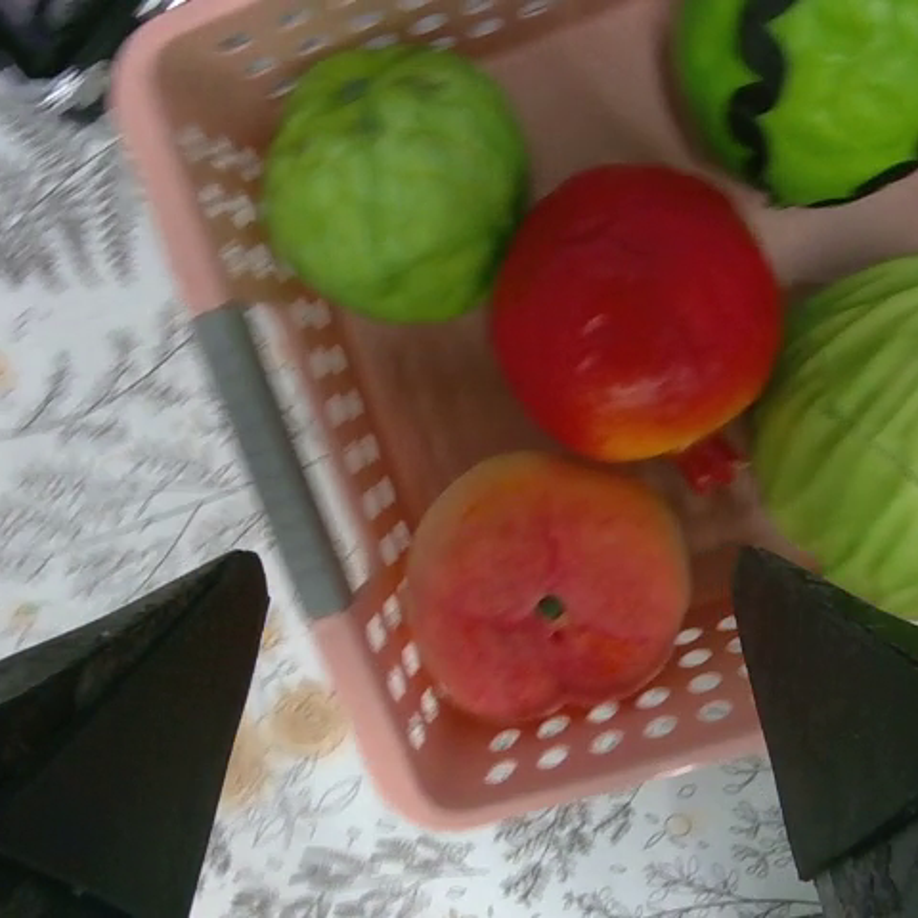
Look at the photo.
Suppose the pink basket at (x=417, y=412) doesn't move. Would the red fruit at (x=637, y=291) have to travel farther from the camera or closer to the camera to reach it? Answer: farther
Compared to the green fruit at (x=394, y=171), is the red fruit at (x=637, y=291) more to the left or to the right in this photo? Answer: right
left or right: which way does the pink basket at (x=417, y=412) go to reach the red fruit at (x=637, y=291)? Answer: right
